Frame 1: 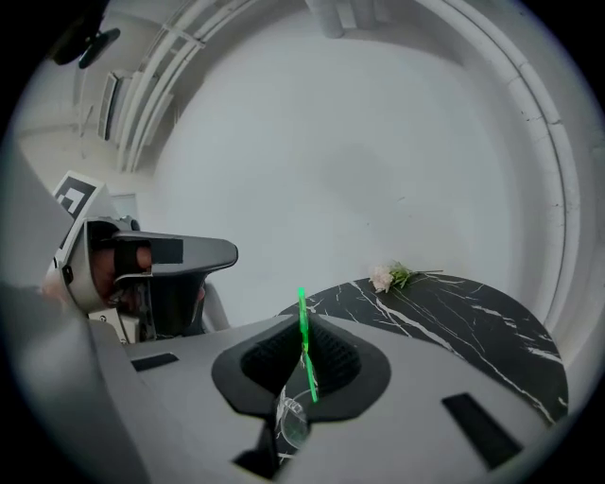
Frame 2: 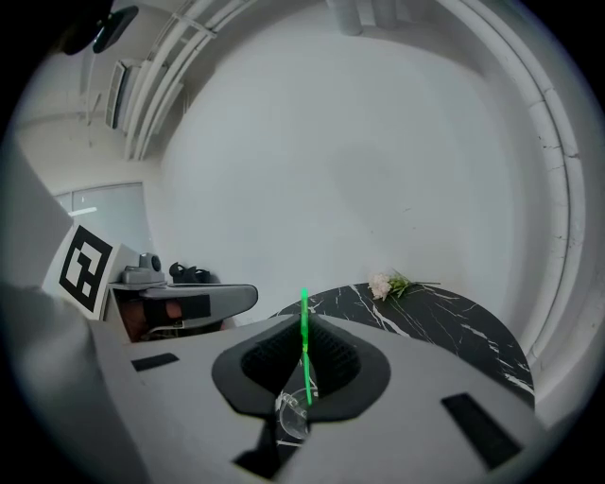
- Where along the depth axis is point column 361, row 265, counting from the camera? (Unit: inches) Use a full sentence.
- From the viewpoint of this photo, point column 361, row 265 is 25.2 inches away.
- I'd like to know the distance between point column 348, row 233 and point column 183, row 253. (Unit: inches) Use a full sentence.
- In the real scene, point column 348, row 233 and point column 183, row 253 are separated by 77.6 inches, point to point.
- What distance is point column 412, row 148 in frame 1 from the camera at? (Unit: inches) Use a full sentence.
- The depth of point column 412, row 148 in frame 1 is 17.2 inches.
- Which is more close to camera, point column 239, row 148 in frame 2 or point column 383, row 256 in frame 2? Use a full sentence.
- Of the two, point column 239, row 148 in frame 2 and point column 383, row 256 in frame 2, the one nearest the camera is point column 383, row 256 in frame 2.
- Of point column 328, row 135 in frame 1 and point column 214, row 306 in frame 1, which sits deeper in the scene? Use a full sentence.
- Of point column 328, row 135 in frame 1 and point column 214, row 306 in frame 1, the camera is farther from point column 214, row 306 in frame 1.
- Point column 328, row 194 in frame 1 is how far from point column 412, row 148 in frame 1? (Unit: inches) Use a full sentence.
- Going straight from point column 412, row 148 in frame 1 to point column 328, row 194 in frame 1 covers 16.1 inches.
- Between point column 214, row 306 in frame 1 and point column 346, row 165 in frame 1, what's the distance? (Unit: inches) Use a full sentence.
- Taking depth into account, point column 214, row 306 in frame 1 and point column 346, row 165 in frame 1 are 66.5 inches apart.
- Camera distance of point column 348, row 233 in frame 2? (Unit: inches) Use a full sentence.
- Point column 348, row 233 in frame 2 has a depth from the camera of 25.0 inches.
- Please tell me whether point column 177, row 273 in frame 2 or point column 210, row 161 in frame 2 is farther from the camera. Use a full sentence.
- Of point column 177, row 273 in frame 2 and point column 210, row 161 in frame 2, the one with the larger depth is point column 177, row 273 in frame 2.
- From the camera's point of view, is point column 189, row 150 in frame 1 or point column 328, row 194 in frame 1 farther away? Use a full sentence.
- Of point column 328, row 194 in frame 1 and point column 189, row 150 in frame 1, the one sitting further away is point column 189, row 150 in frame 1.
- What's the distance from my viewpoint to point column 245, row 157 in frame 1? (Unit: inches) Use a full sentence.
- Relative to the camera, point column 245, row 157 in frame 1 sits at a depth of 29.6 inches.
